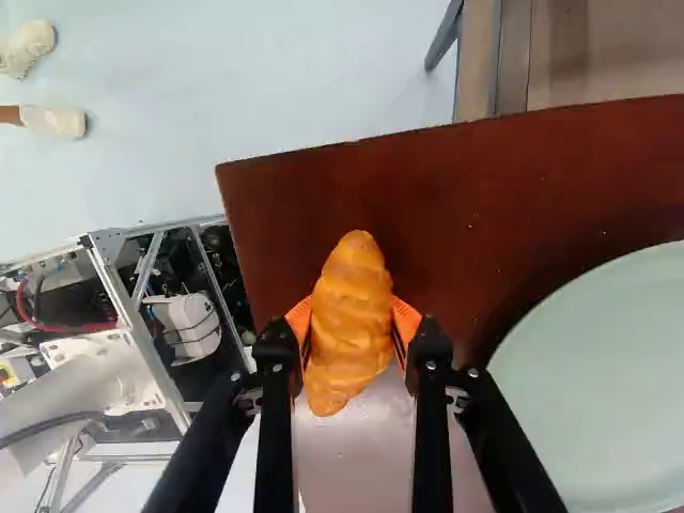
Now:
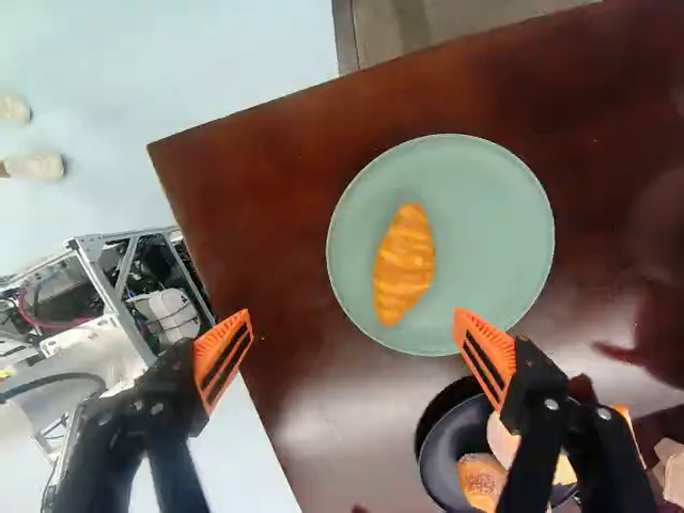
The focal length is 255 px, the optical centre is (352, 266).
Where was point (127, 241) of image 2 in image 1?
[150, 236]
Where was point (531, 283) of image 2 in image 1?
out of view
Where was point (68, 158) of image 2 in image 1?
[92, 116]
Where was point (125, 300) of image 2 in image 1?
[142, 304]
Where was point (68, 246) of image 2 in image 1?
[80, 242]
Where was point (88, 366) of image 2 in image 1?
[92, 385]
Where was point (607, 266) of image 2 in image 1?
out of view
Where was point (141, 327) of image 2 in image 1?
[157, 336]
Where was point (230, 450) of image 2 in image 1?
hidden
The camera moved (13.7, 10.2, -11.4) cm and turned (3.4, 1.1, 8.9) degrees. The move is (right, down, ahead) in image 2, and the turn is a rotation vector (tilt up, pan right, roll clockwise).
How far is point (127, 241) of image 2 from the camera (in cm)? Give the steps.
Match in image 1: (150, 236)
Lens distortion: small
Corrected for the turn = (150, 236) rotated by (-3.4, -1.1, -8.9) degrees = (141, 283)
Shift in y = 283 - 241 = 42 px
Pixels from centre = 283 - 266 = 17 px
Depth = (focal length * move down - pixels from centre * move ahead) / shift = (255 * 10.2 - 17 * (-11.4)) / 42 = (2601 - (-193.8)) / 42 = 2794.8 / 42 = 66.5 cm
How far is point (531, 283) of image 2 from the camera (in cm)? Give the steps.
Match in image 1: out of view, so can't triangulate
Depth ~ 29.7 cm
